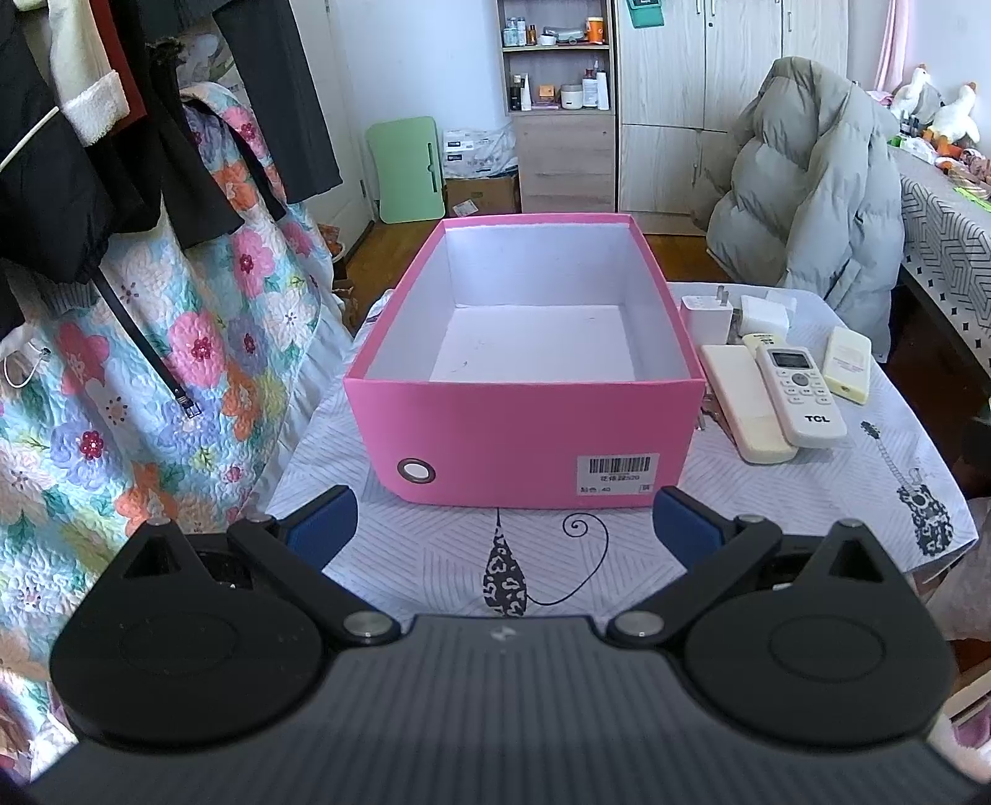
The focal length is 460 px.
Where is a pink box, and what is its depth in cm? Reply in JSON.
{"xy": [520, 434], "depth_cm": 25.9}
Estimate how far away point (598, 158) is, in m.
1.905
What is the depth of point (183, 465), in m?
0.770
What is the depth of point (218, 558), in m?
0.078
